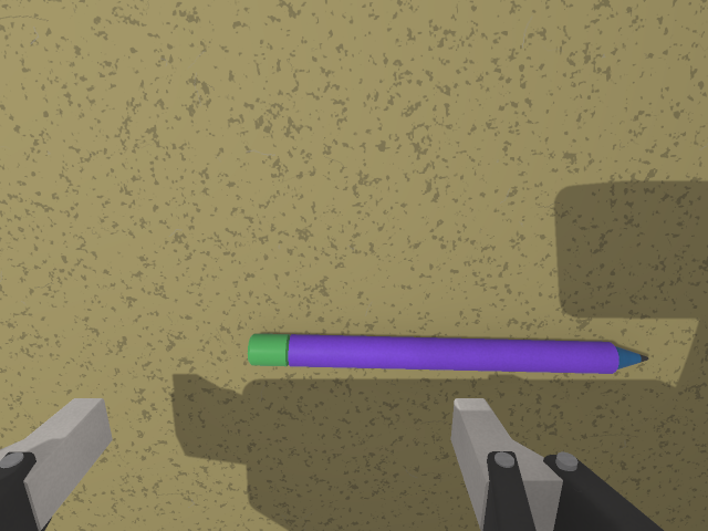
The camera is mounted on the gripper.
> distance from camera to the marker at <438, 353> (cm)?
Approx. 14.5 cm.
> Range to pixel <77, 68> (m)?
Approx. 0.130 m.
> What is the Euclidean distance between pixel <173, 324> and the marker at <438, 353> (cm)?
Approx. 9.8 cm.
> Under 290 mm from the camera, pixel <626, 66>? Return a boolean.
True
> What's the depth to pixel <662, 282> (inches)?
Approx. 5.9 in.
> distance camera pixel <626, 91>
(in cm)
Approx. 13.2 cm.
